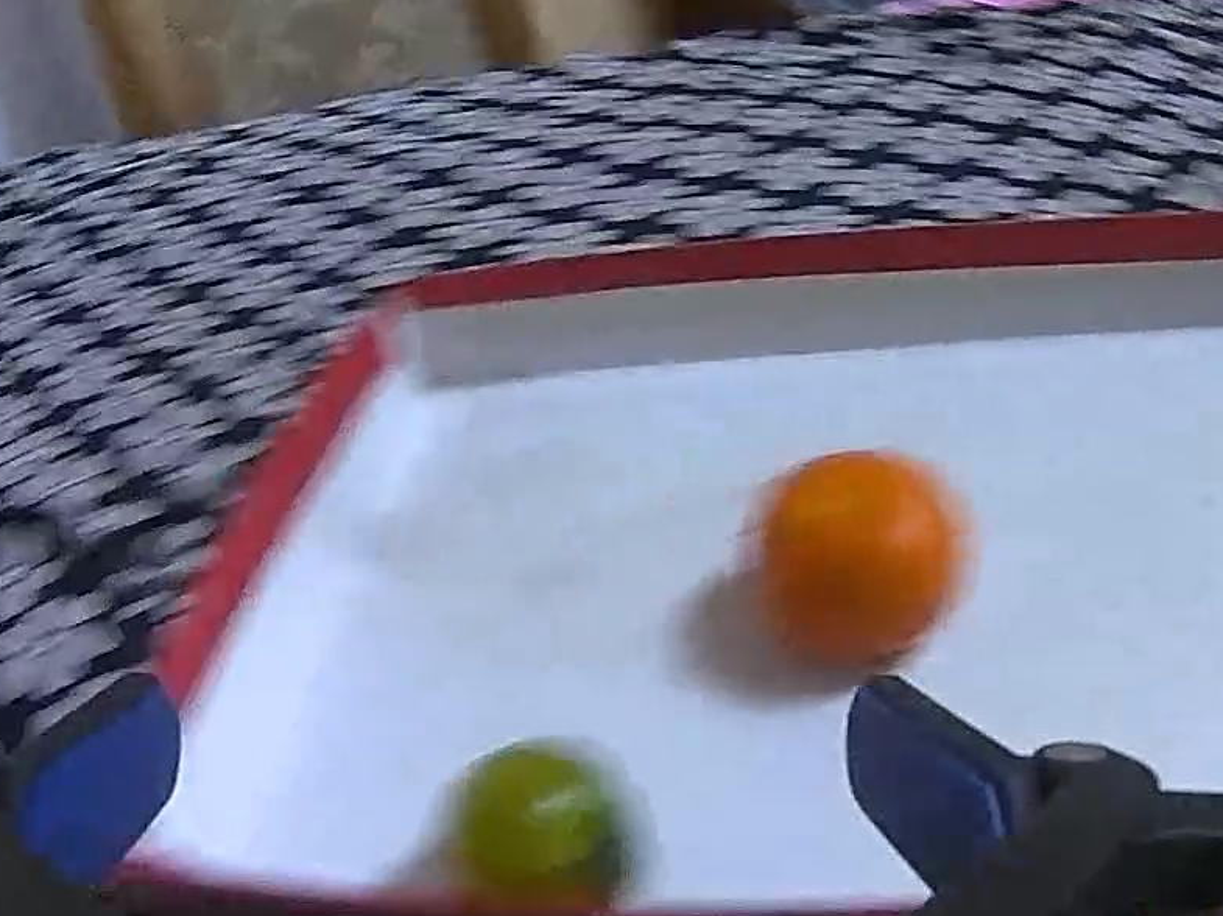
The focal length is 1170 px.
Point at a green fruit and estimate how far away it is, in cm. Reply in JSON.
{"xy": [536, 817], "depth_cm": 17.8}
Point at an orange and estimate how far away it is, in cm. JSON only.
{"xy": [857, 535], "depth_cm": 21.5}
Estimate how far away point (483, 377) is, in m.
0.335
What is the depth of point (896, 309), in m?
0.303
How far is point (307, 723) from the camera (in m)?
0.245
